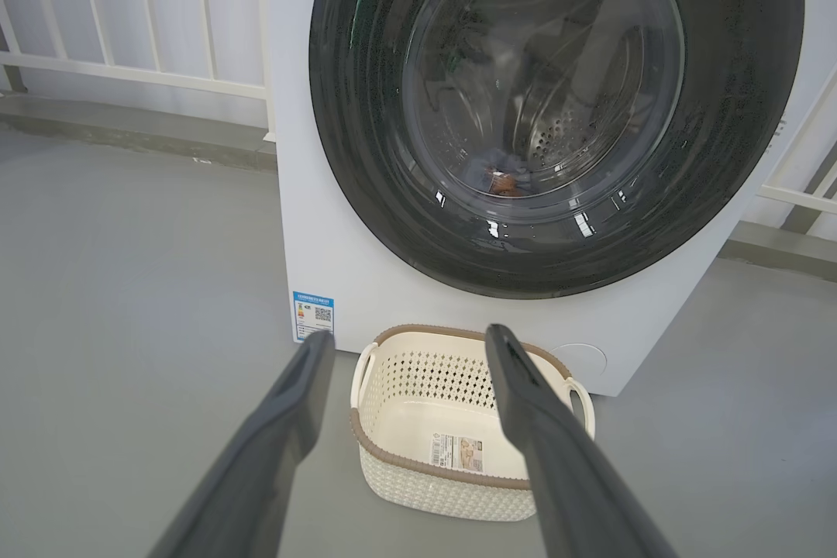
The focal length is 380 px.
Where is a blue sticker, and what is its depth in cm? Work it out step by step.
Pixel: (311, 315)
Edges: (294, 316), (334, 316)
Size in the image = 334 - 294 = 40 px
Real size ≈ 6.8 cm
Depth = focal length · real size / size in the image = 380 · 6.8 / 40 = 64.6 cm
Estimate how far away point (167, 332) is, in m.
0.658
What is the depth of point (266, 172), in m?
1.240
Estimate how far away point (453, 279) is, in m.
0.502
